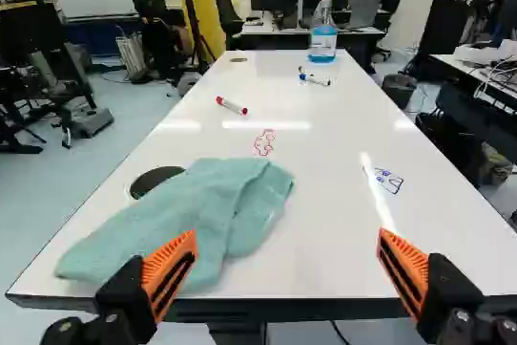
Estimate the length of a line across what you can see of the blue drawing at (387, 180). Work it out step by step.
Real size ≈ 4.4 cm
Edges: (375, 174), (400, 187)
Size in pixels = √((400 - 375)² + (187 - 174)²) = 28 px
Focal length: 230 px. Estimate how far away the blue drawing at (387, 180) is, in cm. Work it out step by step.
Depth = focal length · real size / size in pixels = 230 · 4.4 / 28 = 36.1 cm
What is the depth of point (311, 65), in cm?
91.8
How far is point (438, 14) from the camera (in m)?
2.76
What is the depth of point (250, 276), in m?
0.24
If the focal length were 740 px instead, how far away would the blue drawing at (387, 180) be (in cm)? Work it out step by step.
Depth = focal length · real size / size in pixels = 740 · 4.4 / 28 = 116.3 cm
